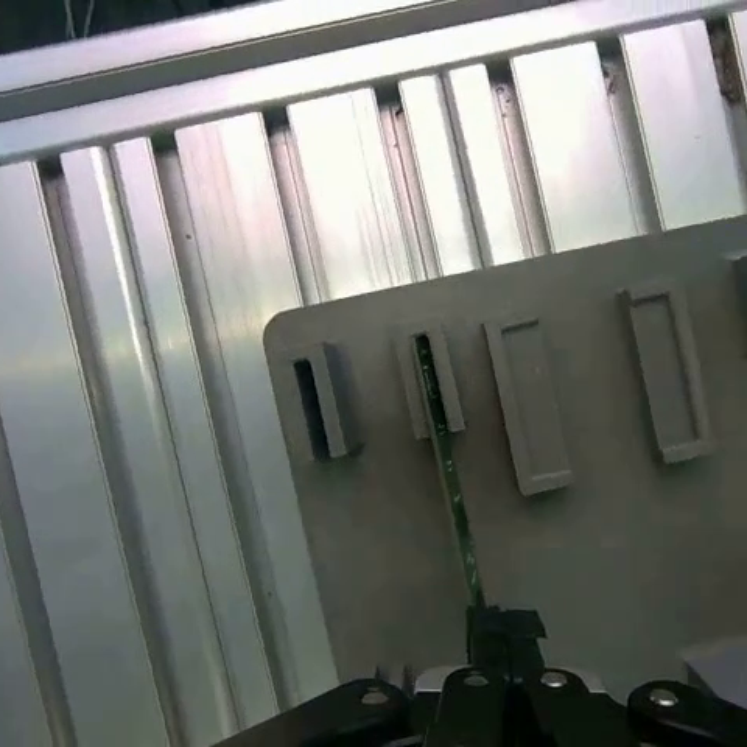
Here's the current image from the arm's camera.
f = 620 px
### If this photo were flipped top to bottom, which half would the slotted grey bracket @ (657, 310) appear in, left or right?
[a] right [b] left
a

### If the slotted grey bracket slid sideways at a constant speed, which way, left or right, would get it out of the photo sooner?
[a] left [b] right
b

